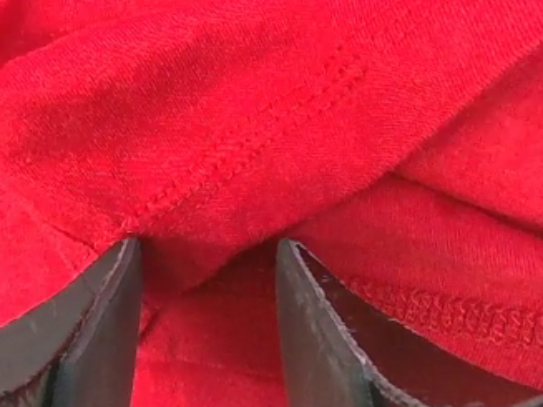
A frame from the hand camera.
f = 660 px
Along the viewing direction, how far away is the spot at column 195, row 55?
Around 13.0 centimeters.
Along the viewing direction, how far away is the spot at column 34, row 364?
Around 7.8 centimeters.
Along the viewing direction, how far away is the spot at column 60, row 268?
Around 16.1 centimeters.
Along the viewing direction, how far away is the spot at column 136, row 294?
Around 13.7 centimeters.
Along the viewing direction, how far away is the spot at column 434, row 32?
Around 12.5 centimeters.
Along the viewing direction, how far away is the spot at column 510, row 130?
Around 13.6 centimeters.
